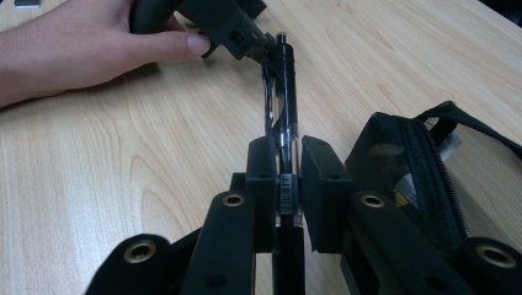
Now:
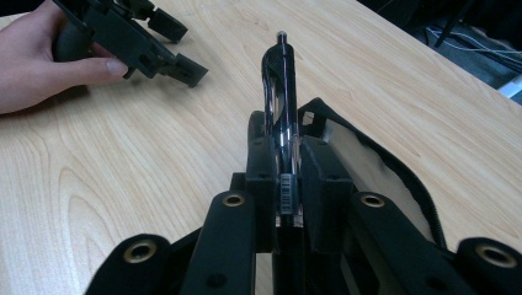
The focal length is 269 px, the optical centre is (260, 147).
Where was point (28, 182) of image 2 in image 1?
[99, 169]
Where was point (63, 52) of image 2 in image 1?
[141, 22]
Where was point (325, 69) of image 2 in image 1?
[421, 63]
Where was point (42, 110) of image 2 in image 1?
[111, 86]
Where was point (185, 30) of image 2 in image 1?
[264, 6]
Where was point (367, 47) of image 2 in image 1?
[469, 40]
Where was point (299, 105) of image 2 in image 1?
[395, 104]
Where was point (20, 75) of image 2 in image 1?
[97, 47]
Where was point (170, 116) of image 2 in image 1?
[249, 105]
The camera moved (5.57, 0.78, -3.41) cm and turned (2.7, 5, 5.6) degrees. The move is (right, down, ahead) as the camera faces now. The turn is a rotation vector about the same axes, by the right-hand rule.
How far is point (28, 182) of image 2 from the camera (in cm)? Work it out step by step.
Match in image 1: (99, 169)
Lens distortion: small
Corrected for the turn = (99, 169) rotated by (-2.7, -5, -5.6) degrees = (68, 201)
Parallax in x = 68 − 28 = 40 px
Pixels from centre = 68 − 260 = -192 px
Depth = (focal length × move right − pixels from centre × move ahead) ÷ parallax = (269 × 5.57 − (-192) × (-3.41)) ÷ 40 = (1498.33 − 654.72) ÷ 40 = 843.61 ÷ 40 = 21.1 cm
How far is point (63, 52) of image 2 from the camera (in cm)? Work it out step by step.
Match in image 1: (141, 22)
Lens distortion: small
Corrected for the turn = (141, 22) rotated by (-2.7, -5, -5.6) degrees = (103, 45)
Parallax in x = 103 − 63 = 40 px
Pixels from centre = 103 − 260 = -157 px
Depth = (focal length × move right − pixels from centre × move ahead) ÷ parallax = (269 × 5.57 − (-157) × (-3.41)) ÷ 40 = (1498.33 − 535.37) ÷ 40 = 962.96 ÷ 40 = 24.1 cm
